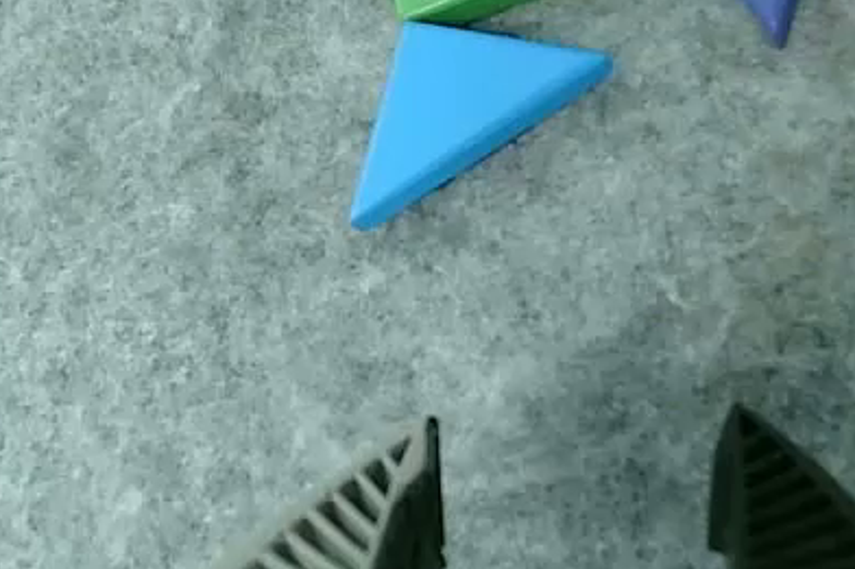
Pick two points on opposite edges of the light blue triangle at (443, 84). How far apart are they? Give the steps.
True span ≈ 2.4 cm
Edges: (404, 24), (490, 155)
Span in pixels = √((490 - 404)² + (155 - 24)²) = 157 px
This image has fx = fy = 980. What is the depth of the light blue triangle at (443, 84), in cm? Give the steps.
Depth = focal length · true span / span in pixels = 980 · 2.4 / 157 = 15.0 cm
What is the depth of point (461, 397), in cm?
14.9
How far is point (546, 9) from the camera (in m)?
0.156
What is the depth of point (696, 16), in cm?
15.0
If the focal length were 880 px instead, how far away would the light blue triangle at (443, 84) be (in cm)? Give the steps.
Depth = focal length · true span / span in pixels = 880 · 2.4 / 157 = 13.5 cm
